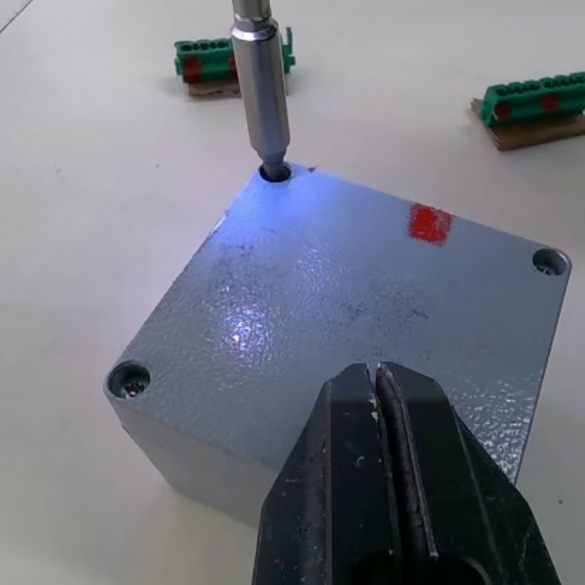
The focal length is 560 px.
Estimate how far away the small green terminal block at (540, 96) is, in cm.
23.3
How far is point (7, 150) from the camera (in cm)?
22.8
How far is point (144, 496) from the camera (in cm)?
15.5
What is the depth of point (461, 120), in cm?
24.5
